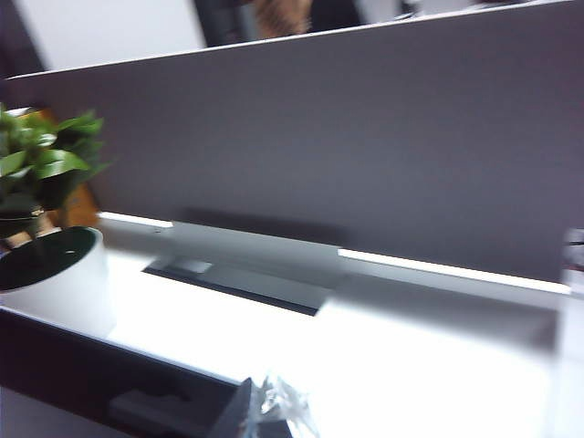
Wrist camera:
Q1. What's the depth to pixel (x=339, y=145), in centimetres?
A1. 58.0 centimetres

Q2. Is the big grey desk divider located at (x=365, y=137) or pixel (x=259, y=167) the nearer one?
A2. the big grey desk divider located at (x=365, y=137)

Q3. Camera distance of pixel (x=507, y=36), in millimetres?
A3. 425 millimetres

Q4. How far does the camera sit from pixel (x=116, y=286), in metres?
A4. 0.732 metres

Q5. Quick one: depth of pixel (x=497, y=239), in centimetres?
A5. 53.6 centimetres

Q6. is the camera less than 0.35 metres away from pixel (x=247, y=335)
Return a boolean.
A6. false

